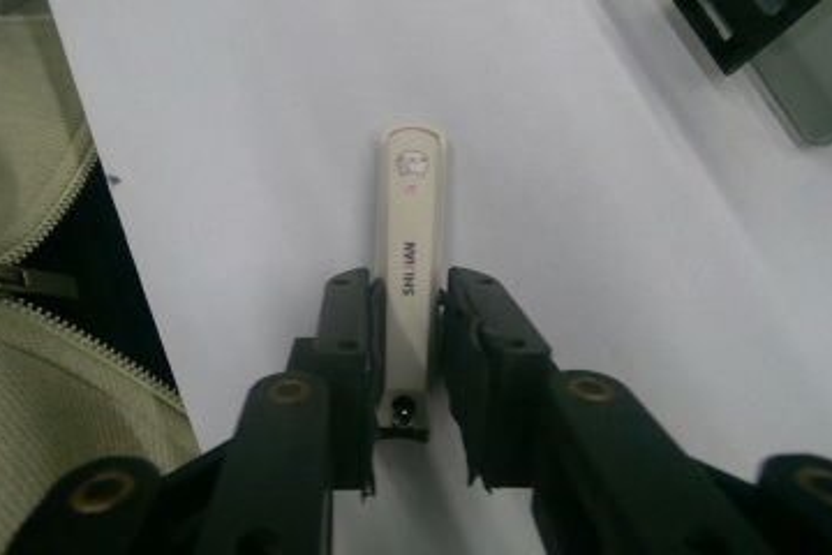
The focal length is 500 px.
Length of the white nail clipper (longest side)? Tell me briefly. Somewhere around 6.4 centimetres.
